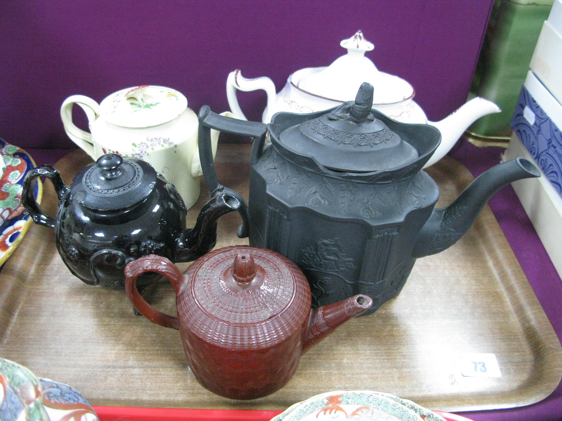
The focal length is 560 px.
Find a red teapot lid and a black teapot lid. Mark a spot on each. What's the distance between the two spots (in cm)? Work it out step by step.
Red teapot lid: pixel (244, 284), depth ≈ 42.0 cm
Black teapot lid: pixel (350, 139), depth ≈ 43.7 cm
Difference in the image plane ≈ 13.8 cm
Depth difference = 43.7 - 42.0 = 1.7 cm
Distance = √(difference in the image plane² + depth difference²) = √(13.8² + 1.7²) = 13.9 cm
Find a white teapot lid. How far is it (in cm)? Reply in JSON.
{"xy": [355, 75], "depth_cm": 57.2}
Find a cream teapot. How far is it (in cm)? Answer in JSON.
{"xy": [345, 89], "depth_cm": 56.7}
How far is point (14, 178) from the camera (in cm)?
62.9
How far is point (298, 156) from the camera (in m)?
0.431
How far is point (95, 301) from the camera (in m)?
0.532
